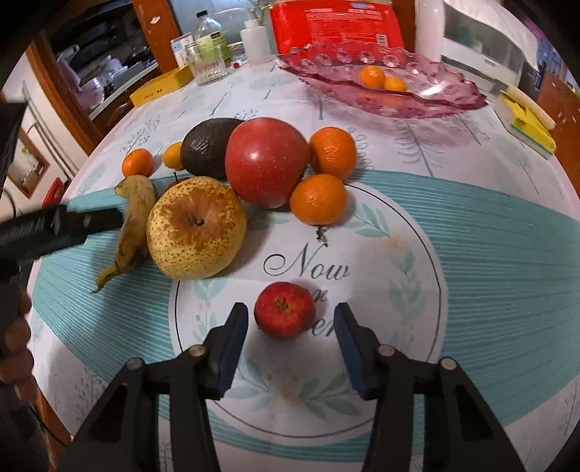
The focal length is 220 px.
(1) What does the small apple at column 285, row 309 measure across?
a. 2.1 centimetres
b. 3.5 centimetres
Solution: b
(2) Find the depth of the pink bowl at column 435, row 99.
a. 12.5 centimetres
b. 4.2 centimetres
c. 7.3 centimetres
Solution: a
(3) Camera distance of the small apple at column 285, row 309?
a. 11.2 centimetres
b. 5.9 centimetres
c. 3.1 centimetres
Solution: a
